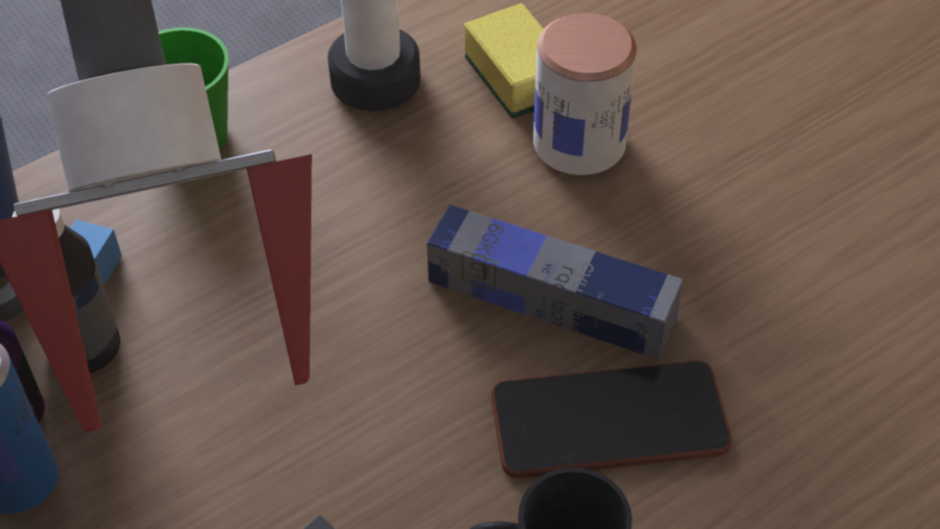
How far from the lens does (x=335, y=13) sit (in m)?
2.506

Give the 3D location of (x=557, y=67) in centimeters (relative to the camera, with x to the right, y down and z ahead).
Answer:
(6.4, -14.4, 104.1)

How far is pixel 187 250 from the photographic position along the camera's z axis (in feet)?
3.527

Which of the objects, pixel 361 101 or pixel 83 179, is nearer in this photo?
pixel 83 179

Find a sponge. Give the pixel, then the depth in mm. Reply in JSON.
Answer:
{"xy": [506, 56], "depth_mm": 1150}

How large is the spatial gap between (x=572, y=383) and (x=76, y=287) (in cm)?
34.1

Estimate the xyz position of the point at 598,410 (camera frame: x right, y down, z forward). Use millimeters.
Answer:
(88, 100, 972)

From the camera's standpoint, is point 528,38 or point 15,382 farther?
point 528,38

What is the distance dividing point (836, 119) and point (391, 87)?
0.363 m

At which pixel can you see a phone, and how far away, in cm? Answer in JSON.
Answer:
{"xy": [609, 418], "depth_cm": 96.8}

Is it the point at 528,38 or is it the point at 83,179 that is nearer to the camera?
the point at 83,179

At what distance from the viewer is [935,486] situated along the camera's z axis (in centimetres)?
94.2

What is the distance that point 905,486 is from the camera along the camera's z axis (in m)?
0.943

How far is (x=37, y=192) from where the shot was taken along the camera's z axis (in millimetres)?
1113

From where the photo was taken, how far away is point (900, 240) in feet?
3.530

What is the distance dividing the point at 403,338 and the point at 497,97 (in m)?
0.252

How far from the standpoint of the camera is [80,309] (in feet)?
3.127

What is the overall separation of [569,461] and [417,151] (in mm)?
312

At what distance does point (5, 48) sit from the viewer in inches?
96.62
